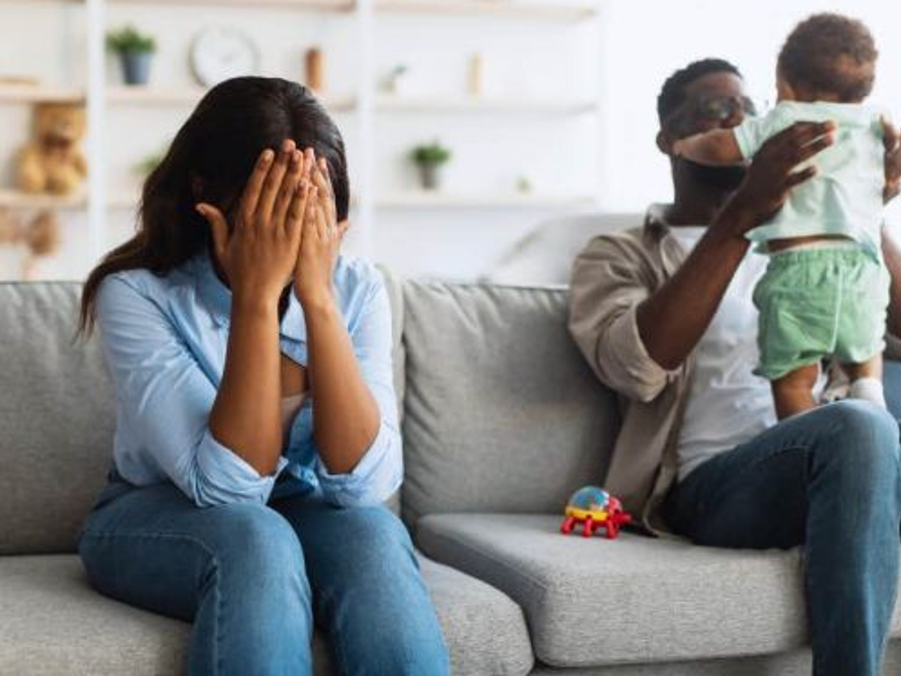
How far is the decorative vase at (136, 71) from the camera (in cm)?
553.1
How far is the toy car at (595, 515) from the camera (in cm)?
223.2
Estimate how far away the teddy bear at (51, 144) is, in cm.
542.6
